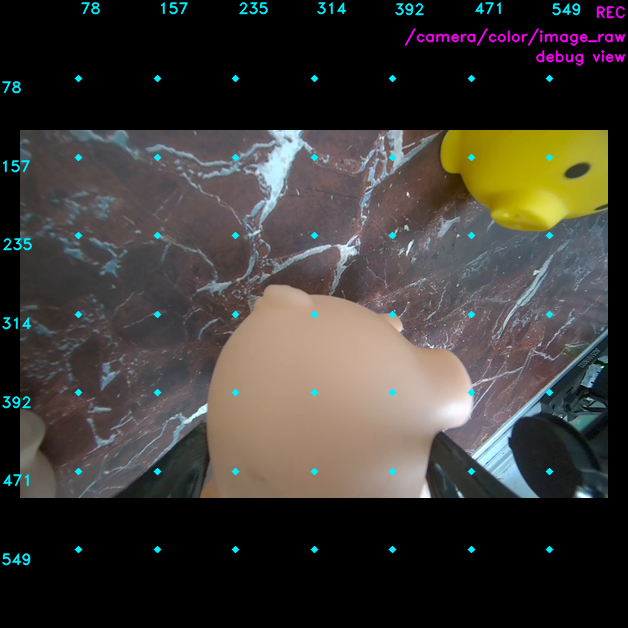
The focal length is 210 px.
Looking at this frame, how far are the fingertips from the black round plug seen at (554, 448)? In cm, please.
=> Close to 9.9 centimeters.
